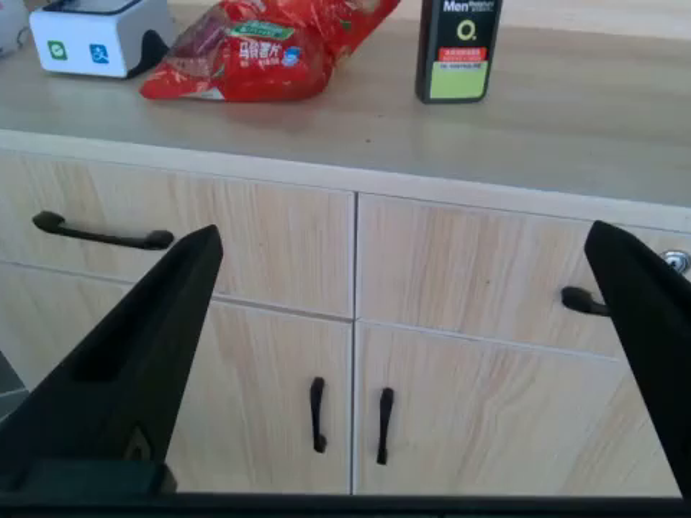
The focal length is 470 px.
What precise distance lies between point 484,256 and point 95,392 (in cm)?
26.1

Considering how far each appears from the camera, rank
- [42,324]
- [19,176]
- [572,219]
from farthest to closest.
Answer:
[42,324]
[19,176]
[572,219]

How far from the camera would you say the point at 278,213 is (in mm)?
315

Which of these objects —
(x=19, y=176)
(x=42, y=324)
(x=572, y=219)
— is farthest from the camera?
(x=42, y=324)

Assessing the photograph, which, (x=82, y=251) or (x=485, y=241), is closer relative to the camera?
(x=485, y=241)

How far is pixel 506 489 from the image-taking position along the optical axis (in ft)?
1.66

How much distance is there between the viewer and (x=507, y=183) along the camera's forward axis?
272 millimetres

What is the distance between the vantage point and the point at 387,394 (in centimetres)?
42.1

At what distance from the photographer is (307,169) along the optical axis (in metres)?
0.29

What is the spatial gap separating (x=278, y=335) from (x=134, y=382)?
330 millimetres

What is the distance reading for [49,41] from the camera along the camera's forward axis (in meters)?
0.45

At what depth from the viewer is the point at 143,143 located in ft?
1.02

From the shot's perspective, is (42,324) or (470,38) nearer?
(470,38)

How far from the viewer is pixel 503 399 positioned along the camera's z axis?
397 mm

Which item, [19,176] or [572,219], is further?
[19,176]

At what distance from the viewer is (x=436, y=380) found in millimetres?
398

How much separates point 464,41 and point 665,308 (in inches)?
12.47

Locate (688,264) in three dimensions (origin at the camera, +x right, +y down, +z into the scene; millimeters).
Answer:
(217, 3, 283)

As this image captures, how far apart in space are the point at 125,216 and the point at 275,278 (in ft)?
0.39

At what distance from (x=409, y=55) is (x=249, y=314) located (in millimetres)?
290

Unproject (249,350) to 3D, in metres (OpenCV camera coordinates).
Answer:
(-0.086, 0.083, 0.427)

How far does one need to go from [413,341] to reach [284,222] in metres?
0.14

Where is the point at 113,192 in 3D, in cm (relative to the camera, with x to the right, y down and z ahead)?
(-16.3, -4.7, 33.7)
